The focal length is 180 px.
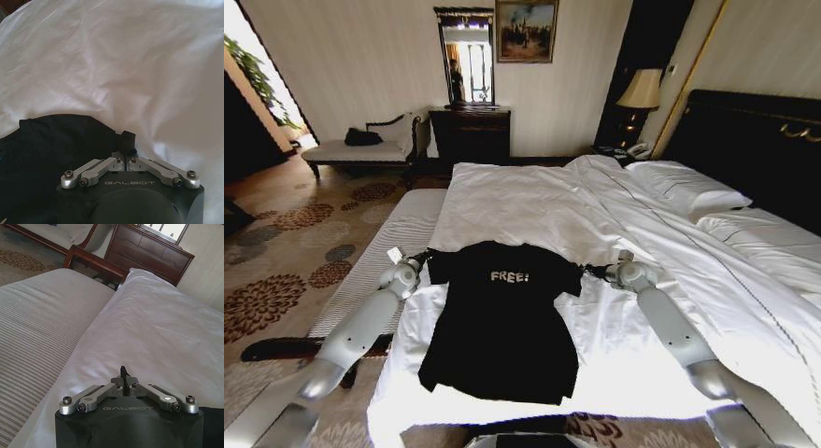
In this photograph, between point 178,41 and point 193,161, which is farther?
point 178,41

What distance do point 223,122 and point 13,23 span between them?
1235 mm

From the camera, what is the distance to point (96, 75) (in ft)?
1.27

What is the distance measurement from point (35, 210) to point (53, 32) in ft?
1.88

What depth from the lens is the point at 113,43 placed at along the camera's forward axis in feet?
1.35

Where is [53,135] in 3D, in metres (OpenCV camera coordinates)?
(-0.113, 0.046, 0.357)

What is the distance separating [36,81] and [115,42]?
249 mm

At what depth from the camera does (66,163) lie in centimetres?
31.0

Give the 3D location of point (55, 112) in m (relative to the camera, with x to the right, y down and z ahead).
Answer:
(-0.122, 0.002, 0.397)

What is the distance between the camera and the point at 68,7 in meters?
0.71

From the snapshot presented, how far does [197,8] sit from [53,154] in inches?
15.12

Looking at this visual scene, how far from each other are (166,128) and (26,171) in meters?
0.28

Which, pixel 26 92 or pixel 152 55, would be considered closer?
pixel 152 55

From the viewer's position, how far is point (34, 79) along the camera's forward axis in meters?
0.52

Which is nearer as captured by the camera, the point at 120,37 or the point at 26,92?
the point at 120,37

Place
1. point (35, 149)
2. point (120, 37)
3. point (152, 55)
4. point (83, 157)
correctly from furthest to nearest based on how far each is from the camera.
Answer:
point (120, 37), point (35, 149), point (152, 55), point (83, 157)

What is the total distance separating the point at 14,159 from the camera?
15.28 inches

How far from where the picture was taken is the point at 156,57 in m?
0.33

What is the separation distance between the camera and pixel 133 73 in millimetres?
335

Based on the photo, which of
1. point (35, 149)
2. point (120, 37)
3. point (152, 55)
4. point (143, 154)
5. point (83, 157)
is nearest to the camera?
point (143, 154)

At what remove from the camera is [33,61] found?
599mm

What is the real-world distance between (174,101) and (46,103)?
29.3cm

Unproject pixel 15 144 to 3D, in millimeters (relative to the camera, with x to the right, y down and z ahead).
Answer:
(-215, 74, 408)
